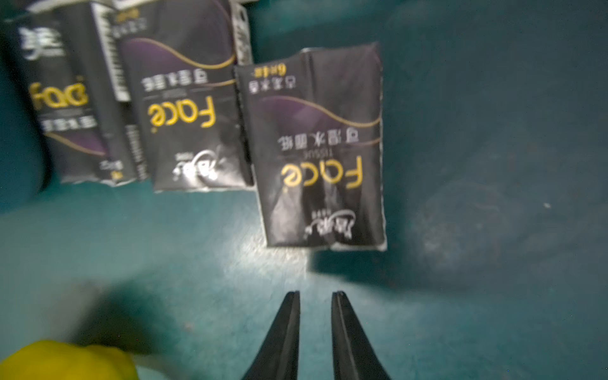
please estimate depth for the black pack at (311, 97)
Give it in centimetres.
7 centimetres
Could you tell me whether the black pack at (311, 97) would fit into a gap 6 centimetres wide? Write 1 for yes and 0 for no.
1
